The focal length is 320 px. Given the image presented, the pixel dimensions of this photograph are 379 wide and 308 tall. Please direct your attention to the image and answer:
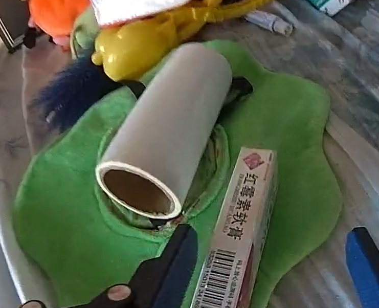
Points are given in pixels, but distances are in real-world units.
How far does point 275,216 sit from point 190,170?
1.89 inches

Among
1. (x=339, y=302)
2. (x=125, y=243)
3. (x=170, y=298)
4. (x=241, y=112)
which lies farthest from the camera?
(x=241, y=112)

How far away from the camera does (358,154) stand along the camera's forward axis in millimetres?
158

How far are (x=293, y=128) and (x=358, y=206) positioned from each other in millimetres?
59

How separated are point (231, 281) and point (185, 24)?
19.8cm

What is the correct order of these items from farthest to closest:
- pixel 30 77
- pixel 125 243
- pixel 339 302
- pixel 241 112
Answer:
pixel 30 77 > pixel 241 112 > pixel 125 243 > pixel 339 302

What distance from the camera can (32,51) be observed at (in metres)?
0.376

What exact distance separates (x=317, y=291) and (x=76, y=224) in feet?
0.460

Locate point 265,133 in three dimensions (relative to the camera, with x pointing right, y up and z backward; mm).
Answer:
(44, 12, -179)

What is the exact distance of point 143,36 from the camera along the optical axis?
0.729 feet

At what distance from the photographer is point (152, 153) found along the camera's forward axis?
14.2 centimetres

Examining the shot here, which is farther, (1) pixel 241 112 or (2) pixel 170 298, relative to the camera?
(1) pixel 241 112

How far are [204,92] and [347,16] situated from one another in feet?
0.584

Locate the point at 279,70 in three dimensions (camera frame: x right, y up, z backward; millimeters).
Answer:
(66, 63, -223)

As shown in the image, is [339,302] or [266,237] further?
[266,237]

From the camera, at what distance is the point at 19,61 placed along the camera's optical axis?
15.31 inches

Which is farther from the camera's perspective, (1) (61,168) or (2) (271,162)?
(1) (61,168)

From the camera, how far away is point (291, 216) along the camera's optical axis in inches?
5.91

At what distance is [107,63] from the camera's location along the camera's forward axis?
225 millimetres

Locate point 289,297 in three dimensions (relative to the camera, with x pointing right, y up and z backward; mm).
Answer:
(44, -68, -132)

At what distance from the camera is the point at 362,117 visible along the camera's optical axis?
17.4cm

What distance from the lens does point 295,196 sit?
15.5 cm

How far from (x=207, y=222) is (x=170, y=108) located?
0.060m
